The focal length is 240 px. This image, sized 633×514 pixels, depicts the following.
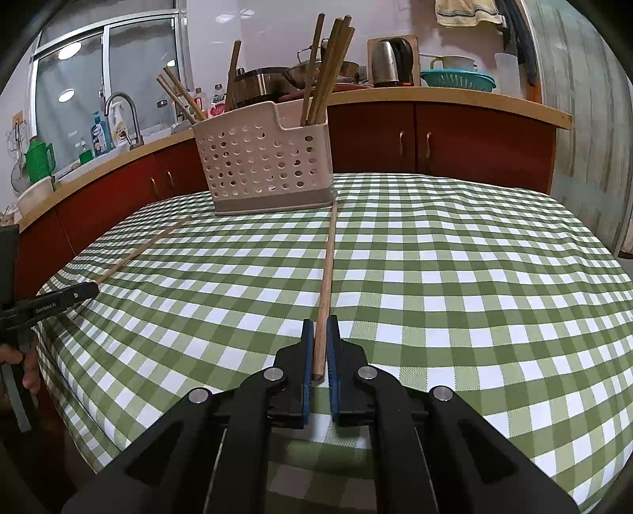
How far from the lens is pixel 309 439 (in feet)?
0.285

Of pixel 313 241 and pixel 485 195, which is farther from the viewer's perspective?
pixel 485 195

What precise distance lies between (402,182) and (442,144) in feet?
0.893

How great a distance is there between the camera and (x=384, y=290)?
161 mm

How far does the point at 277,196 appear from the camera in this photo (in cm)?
30.3

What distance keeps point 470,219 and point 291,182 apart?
21.9 cm

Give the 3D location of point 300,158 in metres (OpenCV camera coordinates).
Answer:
(-0.022, -0.130, 0.271)

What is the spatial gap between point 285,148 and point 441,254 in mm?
208

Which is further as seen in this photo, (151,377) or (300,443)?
(151,377)

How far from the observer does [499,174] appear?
1.412 ft

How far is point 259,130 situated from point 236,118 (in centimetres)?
3.5

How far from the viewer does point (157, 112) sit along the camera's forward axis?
1014 mm

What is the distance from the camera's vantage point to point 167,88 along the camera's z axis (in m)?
0.212

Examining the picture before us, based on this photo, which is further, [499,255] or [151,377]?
[499,255]

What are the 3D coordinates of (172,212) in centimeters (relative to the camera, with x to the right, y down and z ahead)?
(-30.0, -11.4, 42.8)

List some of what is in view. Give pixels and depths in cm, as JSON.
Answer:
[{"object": "kettle", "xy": [390, 63], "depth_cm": 57.0}, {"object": "teal colander", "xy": [456, 80], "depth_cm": 52.5}, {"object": "beige perforated utensil holder", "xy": [265, 157], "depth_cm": 27.6}]

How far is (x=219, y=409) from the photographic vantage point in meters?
0.063

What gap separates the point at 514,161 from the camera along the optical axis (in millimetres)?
388
